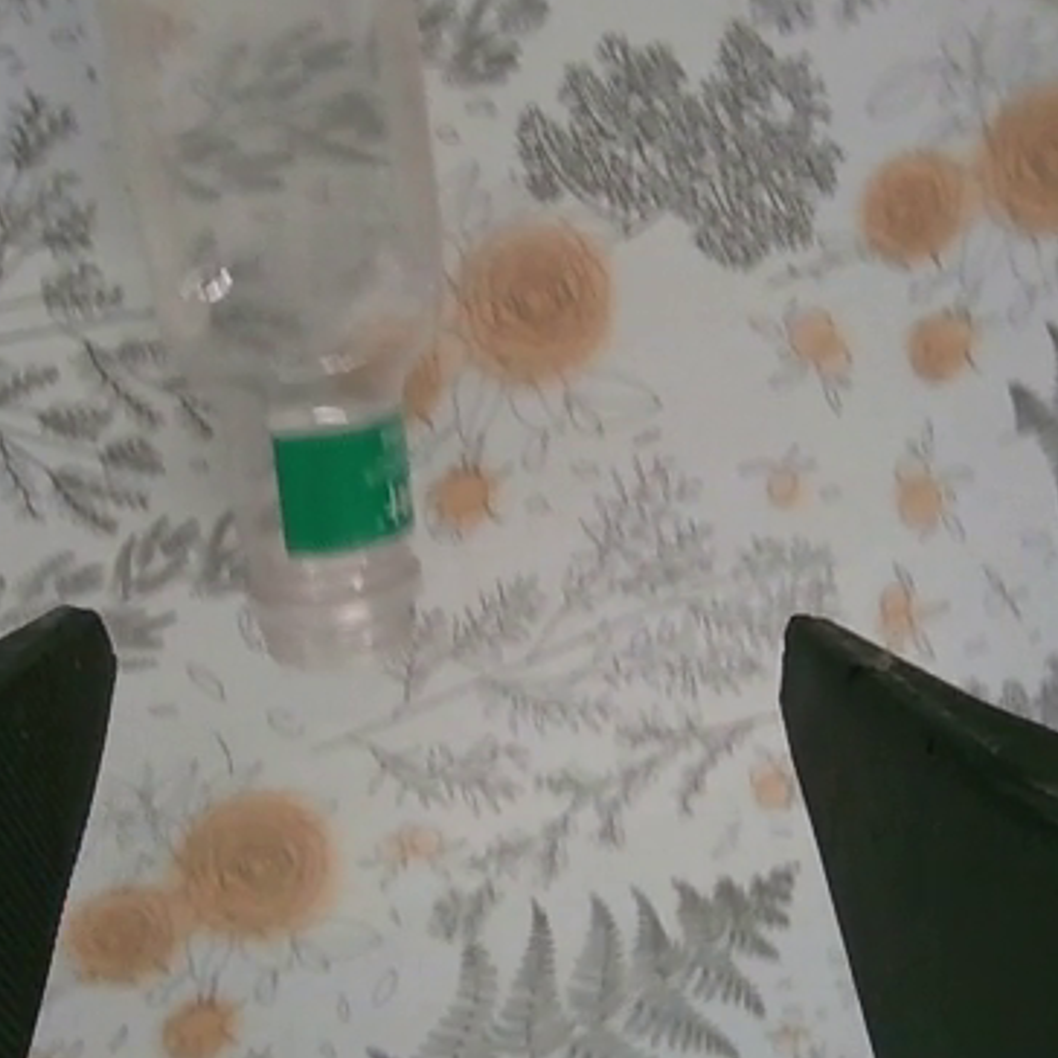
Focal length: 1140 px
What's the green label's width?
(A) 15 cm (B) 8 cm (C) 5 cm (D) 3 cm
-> (D) 3 cm
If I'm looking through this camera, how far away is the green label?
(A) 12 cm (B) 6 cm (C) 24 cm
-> (C) 24 cm
